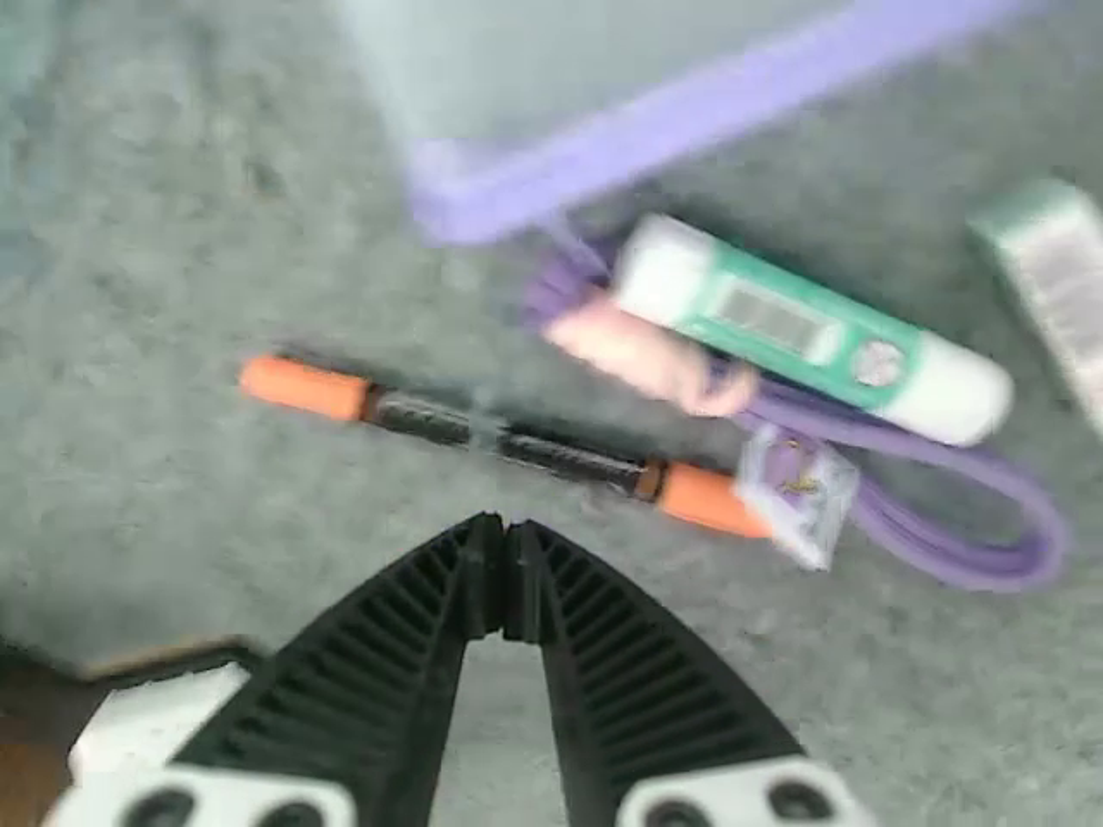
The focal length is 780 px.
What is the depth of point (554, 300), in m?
0.17
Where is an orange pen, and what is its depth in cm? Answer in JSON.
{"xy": [686, 491], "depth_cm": 18.1}
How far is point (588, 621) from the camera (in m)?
0.11
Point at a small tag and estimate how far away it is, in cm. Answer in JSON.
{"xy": [795, 481], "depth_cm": 18.1}
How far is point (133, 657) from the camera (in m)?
0.23
